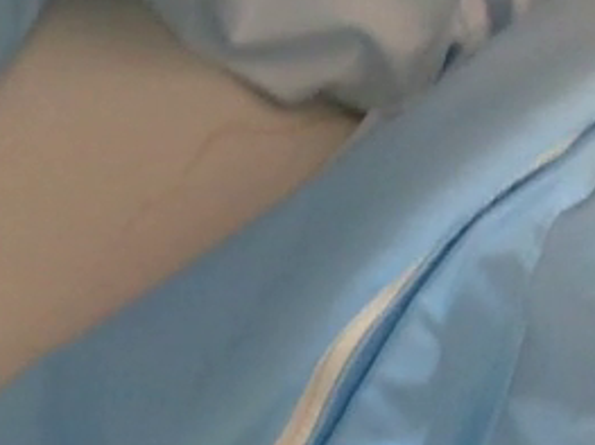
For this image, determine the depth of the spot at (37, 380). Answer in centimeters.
27.3 centimeters

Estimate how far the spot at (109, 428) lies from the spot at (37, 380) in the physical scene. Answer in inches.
1.4 inches

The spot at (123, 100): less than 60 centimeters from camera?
yep

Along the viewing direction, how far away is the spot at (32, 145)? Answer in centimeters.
34.2 centimeters

